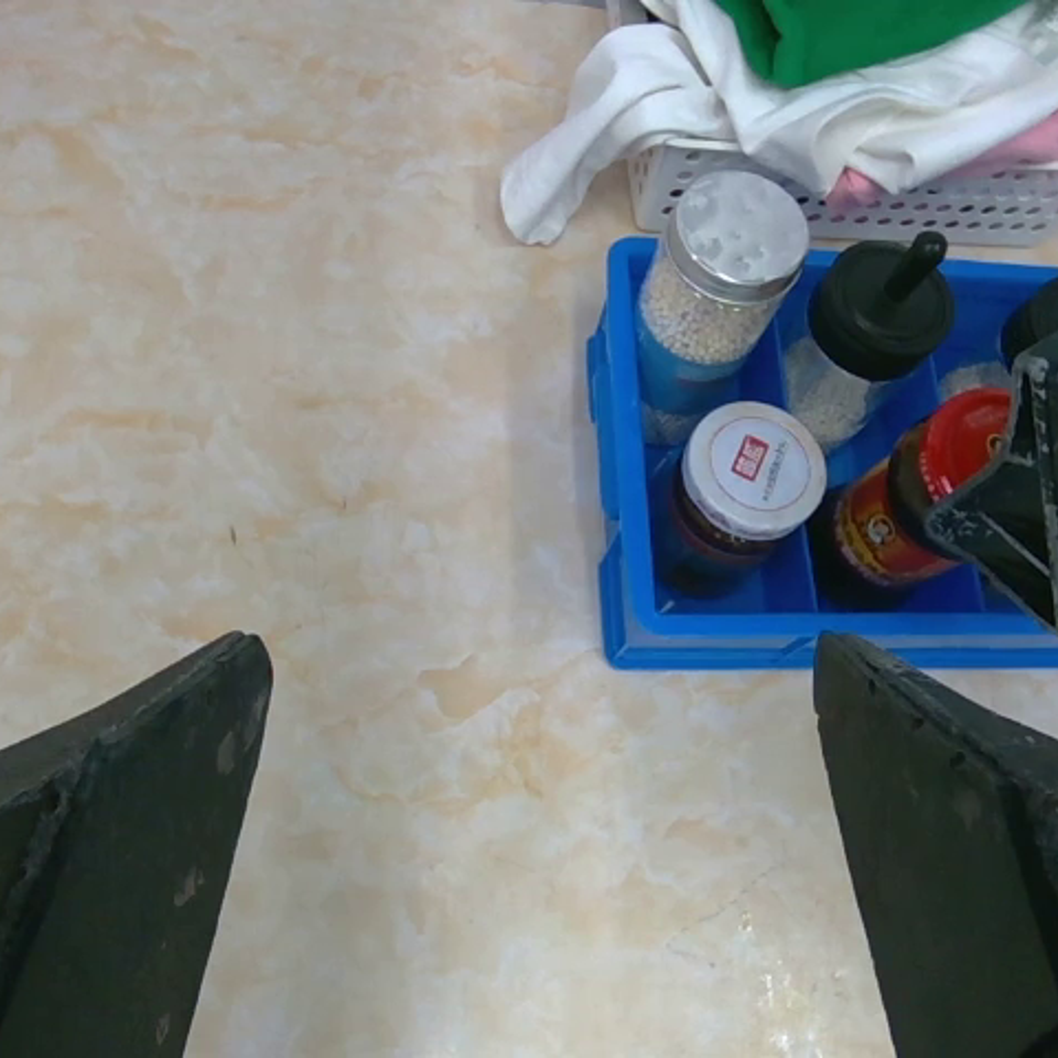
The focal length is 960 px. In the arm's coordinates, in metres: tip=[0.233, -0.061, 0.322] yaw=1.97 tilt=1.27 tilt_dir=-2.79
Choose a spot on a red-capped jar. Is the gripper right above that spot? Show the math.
Red-capped jar: pixel (876, 552)
Going straight down, the gripper lands at: (440, 834)
Error right in the picture ≈ 0.190 m
Error up in the picture ≈ 0.118 m
Picture right, in the arm's axes = (cos(yaw), sin(yaw)) = (cos(1.97), sin(1.97)) = (-0.389, 0.921)
Picture up, in the arm's axes = (-sin(yaw), cos(yaw)) = (-0.921, -0.389)
Move = error right × picture right + error up × picture up = 0.190 × (-0.389, 0.921) + 0.118 × (-0.921, -0.389) = (-0.183, 0.129) m
Target = tip + move = (0.233, -0.061) + (-0.183, 0.129) = (0.050, 0.068) m
Distance to move = √((-0.183)² + 0.129²) = 0.224 m
Lined up (within 0.02 m)? 0.224 ≥ 0.02, so no
